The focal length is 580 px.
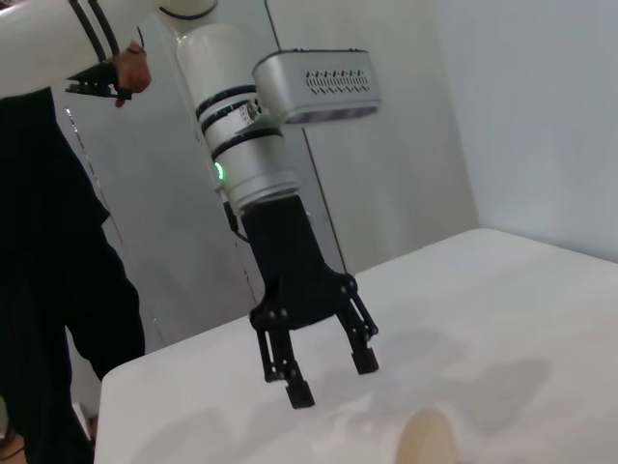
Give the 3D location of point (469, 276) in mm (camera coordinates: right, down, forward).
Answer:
(199, 56, 758)

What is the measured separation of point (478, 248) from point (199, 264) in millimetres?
1440

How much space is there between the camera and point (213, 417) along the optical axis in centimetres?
59.1

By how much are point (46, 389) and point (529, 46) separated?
112.6 cm

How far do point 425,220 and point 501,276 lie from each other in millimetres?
694

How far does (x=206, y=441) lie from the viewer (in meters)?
0.552

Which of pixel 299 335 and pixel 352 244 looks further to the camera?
pixel 352 244

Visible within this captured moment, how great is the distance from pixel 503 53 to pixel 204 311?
1.652m

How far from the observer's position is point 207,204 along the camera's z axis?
2085 millimetres

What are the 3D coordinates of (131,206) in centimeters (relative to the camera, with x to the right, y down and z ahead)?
(-63.3, -9.4, 202.2)

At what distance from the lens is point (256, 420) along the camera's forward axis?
0.562 m

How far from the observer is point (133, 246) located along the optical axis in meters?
2.052

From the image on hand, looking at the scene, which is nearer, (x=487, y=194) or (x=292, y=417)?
(x=292, y=417)

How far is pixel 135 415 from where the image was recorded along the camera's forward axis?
2.093 feet

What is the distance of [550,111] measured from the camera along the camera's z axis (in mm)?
697

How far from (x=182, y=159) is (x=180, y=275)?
41.8 centimetres

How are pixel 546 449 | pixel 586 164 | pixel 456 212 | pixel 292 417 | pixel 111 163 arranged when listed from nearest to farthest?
pixel 546 449, pixel 292 417, pixel 586 164, pixel 456 212, pixel 111 163

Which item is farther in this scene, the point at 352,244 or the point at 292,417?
the point at 352,244

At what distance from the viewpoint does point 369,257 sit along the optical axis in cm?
191.4

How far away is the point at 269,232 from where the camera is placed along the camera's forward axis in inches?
18.17

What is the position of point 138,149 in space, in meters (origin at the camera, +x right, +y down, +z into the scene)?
(-0.599, -0.285, 1.988)

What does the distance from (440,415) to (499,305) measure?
20.5 centimetres

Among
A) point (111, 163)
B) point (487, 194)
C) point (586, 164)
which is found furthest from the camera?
point (111, 163)
